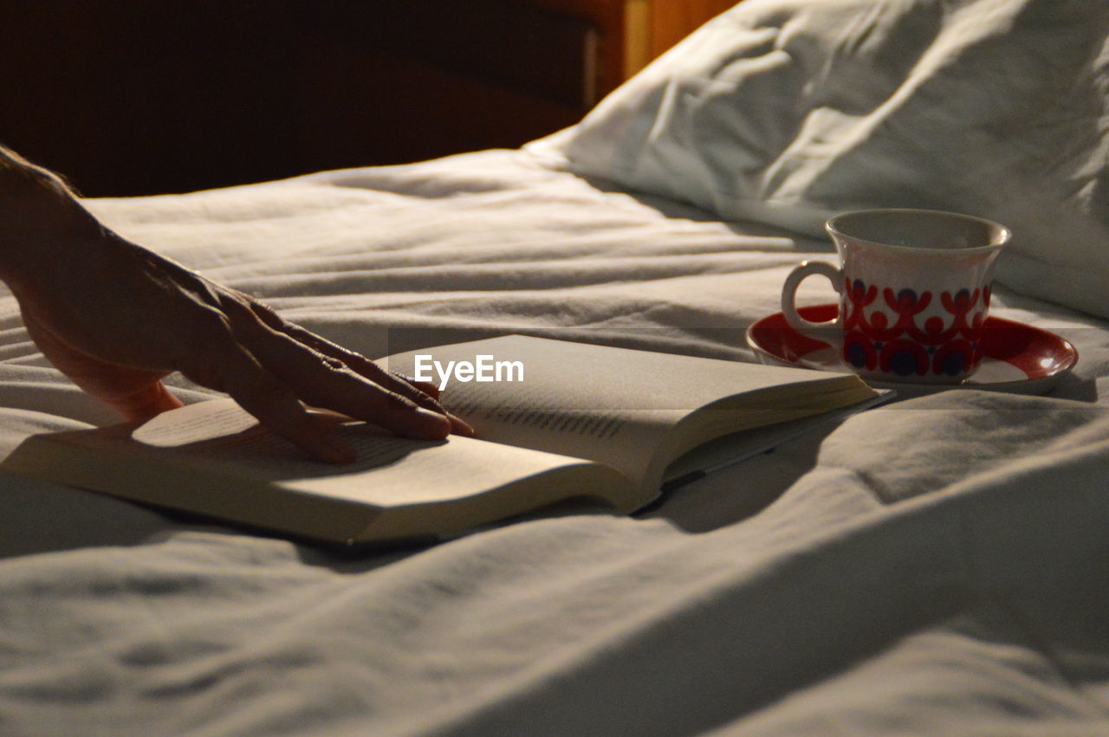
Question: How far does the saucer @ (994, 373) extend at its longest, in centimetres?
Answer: roughly 14.6 centimetres

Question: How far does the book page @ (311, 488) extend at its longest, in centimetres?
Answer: roughly 21.7 centimetres

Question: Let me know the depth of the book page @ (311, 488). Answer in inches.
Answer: roughly 20.8 inches

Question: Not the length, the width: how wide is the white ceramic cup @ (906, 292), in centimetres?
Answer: roughly 7.7 centimetres

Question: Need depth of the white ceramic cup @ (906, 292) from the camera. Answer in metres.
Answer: roughly 0.686 metres

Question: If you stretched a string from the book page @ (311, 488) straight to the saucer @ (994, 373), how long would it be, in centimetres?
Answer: roughly 32.4 centimetres

